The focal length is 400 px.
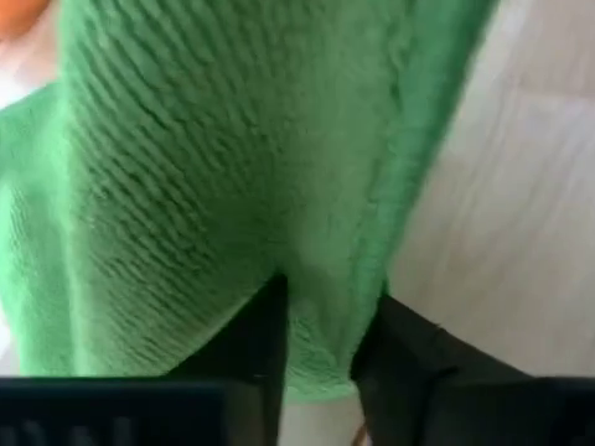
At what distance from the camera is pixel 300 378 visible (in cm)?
11.4

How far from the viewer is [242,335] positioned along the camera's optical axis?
69 mm

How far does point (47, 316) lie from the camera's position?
0.508 ft

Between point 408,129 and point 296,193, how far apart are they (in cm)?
3.0

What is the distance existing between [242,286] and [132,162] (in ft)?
0.144

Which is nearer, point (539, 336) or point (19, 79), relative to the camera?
point (539, 336)

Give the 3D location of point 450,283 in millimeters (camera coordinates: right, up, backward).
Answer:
(45, -18, -123)

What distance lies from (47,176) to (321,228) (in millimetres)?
151

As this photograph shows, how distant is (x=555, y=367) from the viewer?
107mm

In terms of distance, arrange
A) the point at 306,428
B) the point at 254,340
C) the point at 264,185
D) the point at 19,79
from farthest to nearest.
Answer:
the point at 19,79 → the point at 306,428 → the point at 264,185 → the point at 254,340

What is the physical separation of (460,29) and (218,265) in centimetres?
7.3

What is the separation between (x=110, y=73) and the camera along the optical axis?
0.253 feet

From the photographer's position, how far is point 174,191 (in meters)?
0.091

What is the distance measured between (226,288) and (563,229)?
98 millimetres

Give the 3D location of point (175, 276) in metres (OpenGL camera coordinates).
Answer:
(-0.032, -0.014, -0.101)

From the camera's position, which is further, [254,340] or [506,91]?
[506,91]

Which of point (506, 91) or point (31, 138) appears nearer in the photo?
point (506, 91)

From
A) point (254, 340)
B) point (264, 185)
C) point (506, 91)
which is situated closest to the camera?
point (254, 340)

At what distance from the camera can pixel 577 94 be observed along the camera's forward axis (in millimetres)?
135

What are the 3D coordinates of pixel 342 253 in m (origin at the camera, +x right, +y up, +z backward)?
(0.010, -0.007, -0.092)

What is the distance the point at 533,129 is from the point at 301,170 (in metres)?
0.087

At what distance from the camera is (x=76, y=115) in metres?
0.081

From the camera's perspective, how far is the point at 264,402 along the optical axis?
0.066 metres
